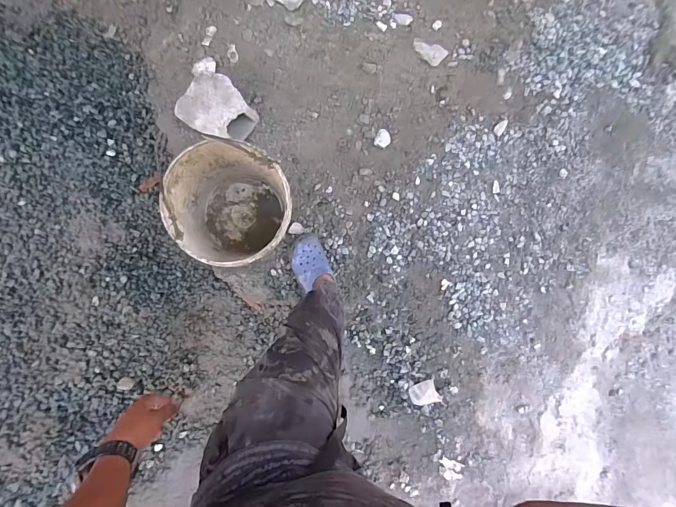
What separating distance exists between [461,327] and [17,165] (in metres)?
1.550

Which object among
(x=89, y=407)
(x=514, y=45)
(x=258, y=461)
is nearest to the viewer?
(x=258, y=461)

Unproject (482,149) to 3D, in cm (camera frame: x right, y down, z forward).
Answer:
(50.3, -36.2, 125.9)

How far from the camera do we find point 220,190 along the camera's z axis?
116.8cm

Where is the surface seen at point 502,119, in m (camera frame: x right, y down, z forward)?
(0.568, -0.465, 1.248)

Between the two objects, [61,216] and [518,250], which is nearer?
[61,216]

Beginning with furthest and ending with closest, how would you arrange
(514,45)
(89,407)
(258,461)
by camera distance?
(514,45) → (89,407) → (258,461)

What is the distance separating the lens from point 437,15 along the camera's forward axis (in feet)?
3.899

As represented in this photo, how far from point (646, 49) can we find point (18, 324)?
2.291 meters

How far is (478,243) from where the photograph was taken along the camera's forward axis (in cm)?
127.7

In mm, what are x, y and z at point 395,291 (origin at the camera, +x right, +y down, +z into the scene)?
(203, 133, 1267)

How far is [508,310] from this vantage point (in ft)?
4.254

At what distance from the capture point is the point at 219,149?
92.8 cm

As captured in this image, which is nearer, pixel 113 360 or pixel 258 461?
pixel 258 461

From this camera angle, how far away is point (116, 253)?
113.8 cm

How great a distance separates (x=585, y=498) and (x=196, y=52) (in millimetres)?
2008

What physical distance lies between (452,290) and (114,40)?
1506 mm

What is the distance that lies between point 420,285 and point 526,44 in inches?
35.69

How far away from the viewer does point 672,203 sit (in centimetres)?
127.7

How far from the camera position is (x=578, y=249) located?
129.2cm

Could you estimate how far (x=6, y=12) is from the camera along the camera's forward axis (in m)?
1.277

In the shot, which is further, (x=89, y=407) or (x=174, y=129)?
(x=174, y=129)

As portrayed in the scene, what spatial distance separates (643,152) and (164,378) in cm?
182.1
